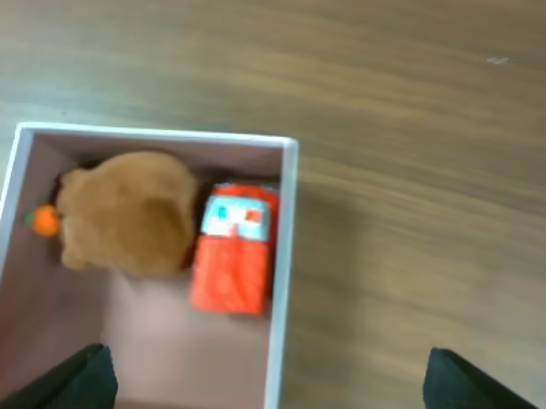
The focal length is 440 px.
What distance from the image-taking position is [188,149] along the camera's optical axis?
0.31 meters

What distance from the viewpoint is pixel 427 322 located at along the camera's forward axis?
0.34m

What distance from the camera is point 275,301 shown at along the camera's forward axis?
0.940ft

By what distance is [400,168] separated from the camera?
37.2 centimetres

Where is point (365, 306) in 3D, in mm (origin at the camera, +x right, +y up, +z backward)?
(74, -81, -346)

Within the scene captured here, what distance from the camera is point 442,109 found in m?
0.38

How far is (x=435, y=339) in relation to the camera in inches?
13.28

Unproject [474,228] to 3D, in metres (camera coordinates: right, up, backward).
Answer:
(0.165, -0.020, -0.356)

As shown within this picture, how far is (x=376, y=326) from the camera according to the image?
1.122 feet

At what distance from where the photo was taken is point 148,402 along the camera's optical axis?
1.103 ft

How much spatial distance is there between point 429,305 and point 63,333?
29.6 centimetres

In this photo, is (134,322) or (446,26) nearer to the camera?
(134,322)

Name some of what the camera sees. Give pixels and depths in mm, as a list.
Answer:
- plush [126, 212]: 292 mm

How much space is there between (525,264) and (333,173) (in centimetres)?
16.9

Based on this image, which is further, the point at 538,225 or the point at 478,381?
the point at 538,225

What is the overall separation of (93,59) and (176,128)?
112 millimetres

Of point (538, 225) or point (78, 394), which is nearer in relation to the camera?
point (78, 394)

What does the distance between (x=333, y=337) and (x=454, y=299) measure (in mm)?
100
